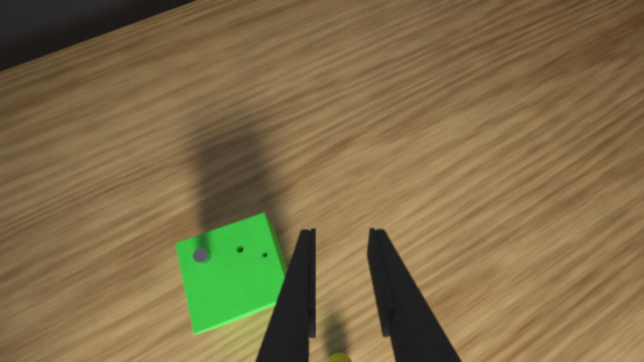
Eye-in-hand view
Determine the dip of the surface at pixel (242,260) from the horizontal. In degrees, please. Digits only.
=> 0
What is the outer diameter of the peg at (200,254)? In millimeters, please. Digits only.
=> 12
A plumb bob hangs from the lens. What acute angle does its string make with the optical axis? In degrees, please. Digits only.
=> 21
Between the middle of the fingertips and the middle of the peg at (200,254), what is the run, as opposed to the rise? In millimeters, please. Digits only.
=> 108
